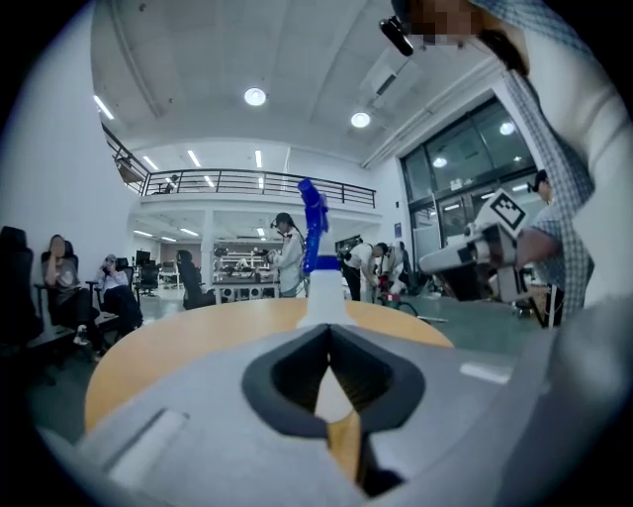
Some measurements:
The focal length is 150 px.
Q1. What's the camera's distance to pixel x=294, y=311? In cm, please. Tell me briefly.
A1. The estimated depth of pixel x=294, y=311 from the camera is 60.7 centimetres.

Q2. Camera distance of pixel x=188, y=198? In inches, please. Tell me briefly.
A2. Looking through the camera, pixel x=188, y=198 is about 100.1 inches away.

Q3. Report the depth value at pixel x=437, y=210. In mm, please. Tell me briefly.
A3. Pixel x=437, y=210 has a depth from the camera of 2632 millimetres.

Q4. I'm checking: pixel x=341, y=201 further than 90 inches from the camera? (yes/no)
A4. Yes.

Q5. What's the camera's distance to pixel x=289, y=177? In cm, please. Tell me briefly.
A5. The distance from the camera to pixel x=289, y=177 is 391.7 centimetres.

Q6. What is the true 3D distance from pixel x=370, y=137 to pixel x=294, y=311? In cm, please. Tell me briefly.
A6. Between pixel x=370, y=137 and pixel x=294, y=311, the distance is 526.5 centimetres.

